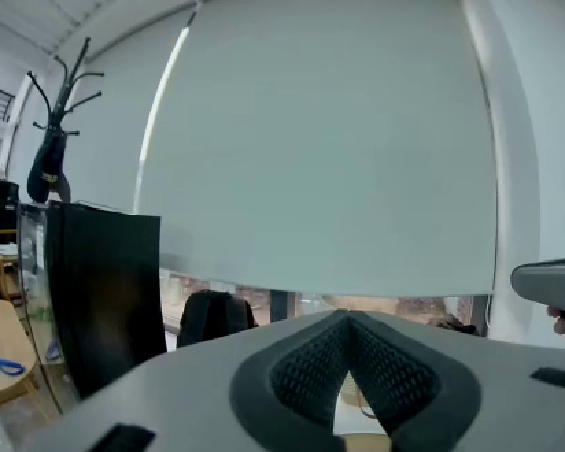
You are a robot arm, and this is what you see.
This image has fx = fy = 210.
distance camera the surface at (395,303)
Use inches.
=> 39.0
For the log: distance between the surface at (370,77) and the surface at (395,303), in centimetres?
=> 116.3
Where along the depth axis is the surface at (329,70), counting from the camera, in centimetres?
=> 77.1
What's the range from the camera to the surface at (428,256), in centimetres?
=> 64.0
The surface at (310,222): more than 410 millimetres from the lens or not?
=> yep
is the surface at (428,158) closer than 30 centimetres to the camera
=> nope
